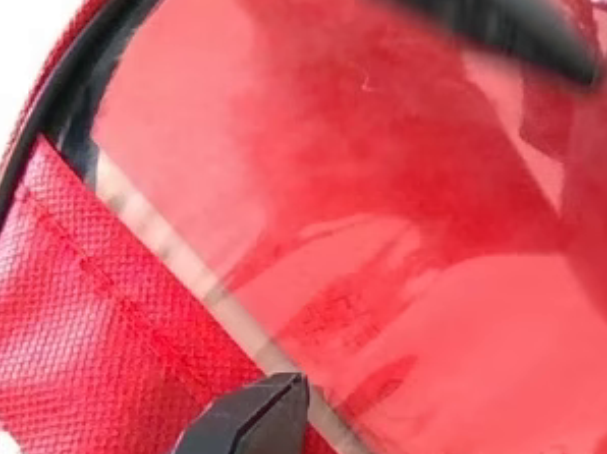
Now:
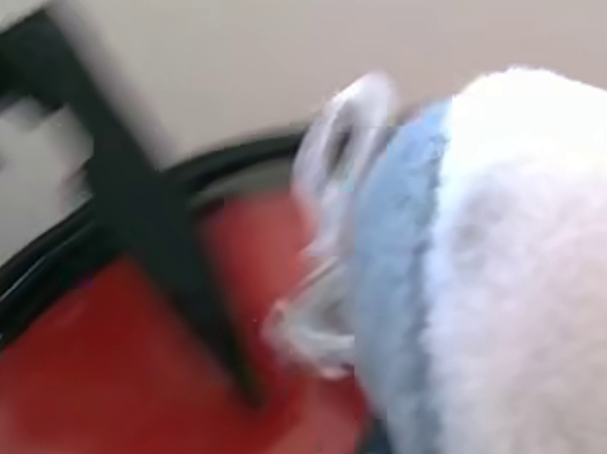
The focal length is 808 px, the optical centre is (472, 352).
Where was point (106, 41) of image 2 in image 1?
out of view
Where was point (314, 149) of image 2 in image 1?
out of view
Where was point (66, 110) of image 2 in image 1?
out of view
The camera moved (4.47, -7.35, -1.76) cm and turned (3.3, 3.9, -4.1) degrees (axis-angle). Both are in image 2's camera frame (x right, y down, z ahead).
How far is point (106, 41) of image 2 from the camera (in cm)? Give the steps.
Same point in image 1: out of view, so can't triangulate
Depth ≈ 20.9 cm
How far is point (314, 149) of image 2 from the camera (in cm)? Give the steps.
Same point in image 1: out of view, so can't triangulate
Depth ≈ 17.5 cm
